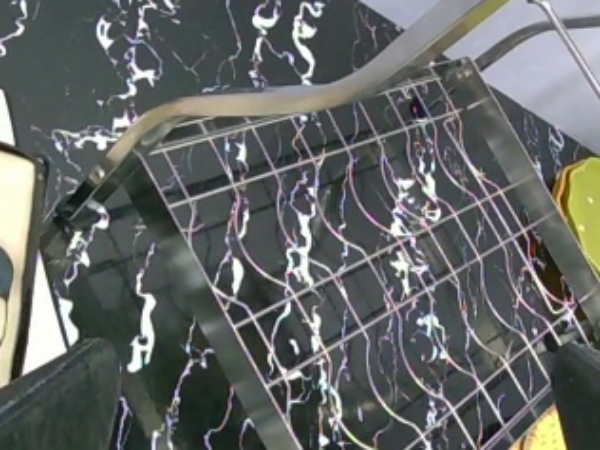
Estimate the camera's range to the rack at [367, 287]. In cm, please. 58.3 cm
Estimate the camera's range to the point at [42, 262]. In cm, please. 41.0 cm
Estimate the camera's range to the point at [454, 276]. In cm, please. 64.7 cm
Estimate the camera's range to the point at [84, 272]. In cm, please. 45.6 cm
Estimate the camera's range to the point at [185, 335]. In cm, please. 47.7 cm
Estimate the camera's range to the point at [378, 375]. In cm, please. 55.2 cm
